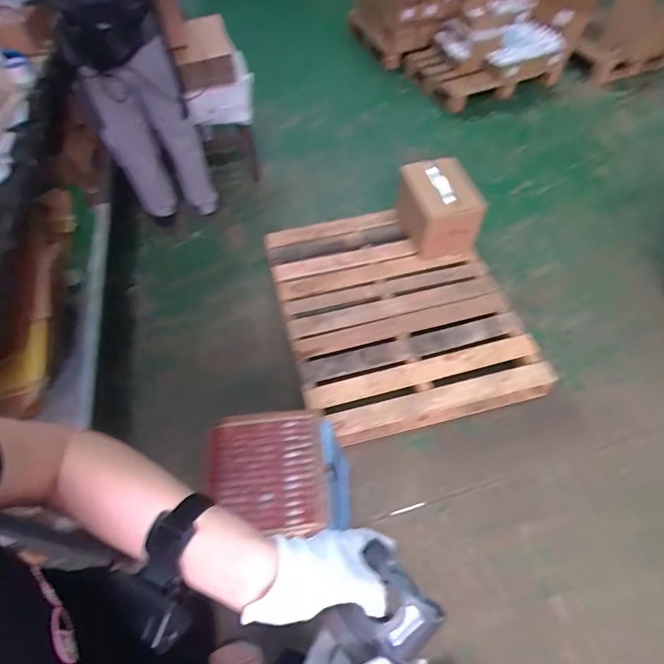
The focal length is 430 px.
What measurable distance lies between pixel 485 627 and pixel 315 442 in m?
0.752

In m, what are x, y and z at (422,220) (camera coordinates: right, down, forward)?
(0.372, -0.459, 1.759)

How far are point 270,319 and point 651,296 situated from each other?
152.7 cm

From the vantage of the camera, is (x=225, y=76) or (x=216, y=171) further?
(x=216, y=171)

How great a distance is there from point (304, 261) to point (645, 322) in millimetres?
1380

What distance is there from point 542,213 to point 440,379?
1.104 m

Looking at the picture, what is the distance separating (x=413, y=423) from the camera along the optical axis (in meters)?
1.482

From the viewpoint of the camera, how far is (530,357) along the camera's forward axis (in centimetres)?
150.8

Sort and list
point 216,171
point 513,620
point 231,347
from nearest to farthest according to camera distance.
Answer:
point 513,620, point 231,347, point 216,171

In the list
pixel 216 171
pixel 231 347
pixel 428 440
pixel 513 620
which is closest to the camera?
pixel 513 620

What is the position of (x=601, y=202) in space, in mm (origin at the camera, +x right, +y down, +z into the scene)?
(1285, -620, 2052)

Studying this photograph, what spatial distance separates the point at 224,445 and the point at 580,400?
4.275 feet

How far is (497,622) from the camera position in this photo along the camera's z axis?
120.8 centimetres

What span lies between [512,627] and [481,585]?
0.118 metres

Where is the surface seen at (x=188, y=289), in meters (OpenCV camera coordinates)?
(-0.625, -0.187, 1.851)

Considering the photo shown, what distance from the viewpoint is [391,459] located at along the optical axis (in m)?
1.428

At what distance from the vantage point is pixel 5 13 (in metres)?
1.262

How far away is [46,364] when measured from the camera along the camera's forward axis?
1.021 metres

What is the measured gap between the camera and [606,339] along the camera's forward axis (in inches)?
67.17

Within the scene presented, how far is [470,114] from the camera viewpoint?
95.77 inches

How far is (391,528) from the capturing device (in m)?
1.318

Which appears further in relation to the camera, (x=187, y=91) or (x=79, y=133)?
(x=187, y=91)

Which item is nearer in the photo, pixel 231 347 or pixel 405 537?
pixel 405 537
